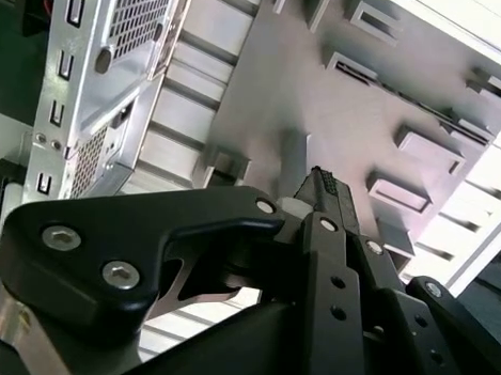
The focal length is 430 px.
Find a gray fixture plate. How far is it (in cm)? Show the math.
Location: (284, 94)
Edges: (243, 49), (462, 177)
Apparent size = √((462 − 243)² + (177 − 49)²) = 254 px
True size ≈ 21.4 cm
Depth = focal length × true size ÷ apparent size = 430 × 21.4 ÷ 254 = 36.2 cm
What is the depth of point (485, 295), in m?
1.495
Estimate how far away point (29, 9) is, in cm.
16.9
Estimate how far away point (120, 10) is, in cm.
17.5
